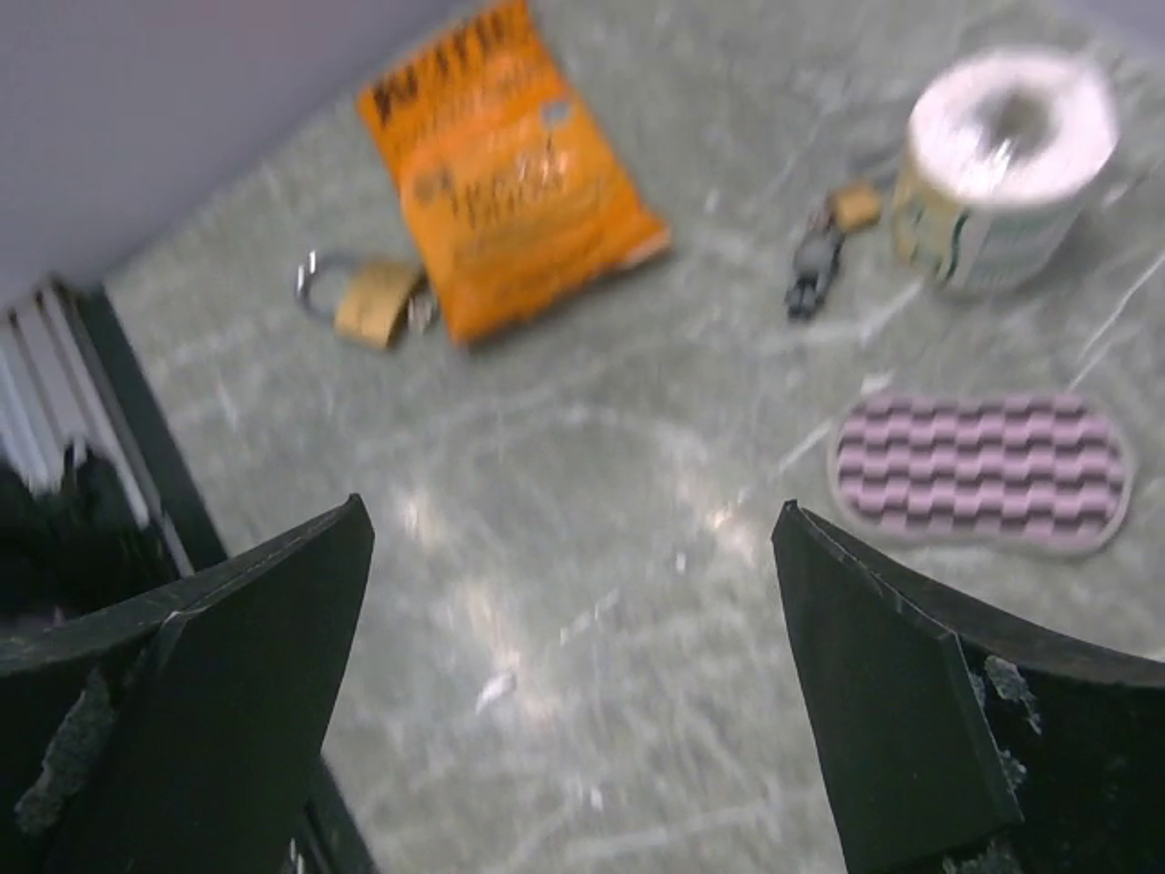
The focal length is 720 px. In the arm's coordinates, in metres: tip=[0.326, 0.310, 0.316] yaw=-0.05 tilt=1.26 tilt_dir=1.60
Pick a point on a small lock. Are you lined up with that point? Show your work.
Small lock: at (854, 206)
Spot straight below the gripper: (714, 647)
Gap right in the image ≈ 0.109 m
Gap up in the image ≈ 0.278 m
Image right, in the arm's axes = (cos(yaw), sin(yaw)) = (cos(-0.05), sin(-0.05)) = (0.999, -0.050)
Image up, in the arm's axes = (-sin(yaw), cos(yaw)) = (0.050, 0.999)
Move = gap right × image right + gap up × image up = 0.109 × (0.999, -0.050) + 0.278 × (0.050, 0.999) = (0.123, 0.272) m
New position = tip + move = (0.326, 0.310) + (0.123, 0.272) = (0.449, 0.582) m
Length of the move = √(0.123² + 0.272²) = 0.299 m
Lined up (within 0.02 m)? 0.299 ≥ 0.02, so no
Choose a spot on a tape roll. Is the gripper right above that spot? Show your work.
Tape roll: at (1011, 153)
Spot straight below the gripper: (714, 647)
Gap right in the image ≈ 0.176 m
Gap up in the image ≈ 0.235 m
Image right, in the arm's axes = (cos(yaw), sin(yaw)) = (cos(-0.05), sin(-0.05)) = (0.999, -0.050)
Image up, in the arm's axes = (-sin(yaw), cos(yaw)) = (0.050, 0.999)
Move = gap right × image right + gap up × image up = 0.176 × (0.999, -0.050) + 0.235 × (0.050, 0.999) = (0.188, 0.226) m
New position = tip + move = (0.326, 0.310) + (0.188, 0.226) = (0.514, 0.536) m
Length of the move = √(0.188² + 0.226²) = 0.294 m
Lined up (within 0.02 m)? 0.294 ≥ 0.02, so no
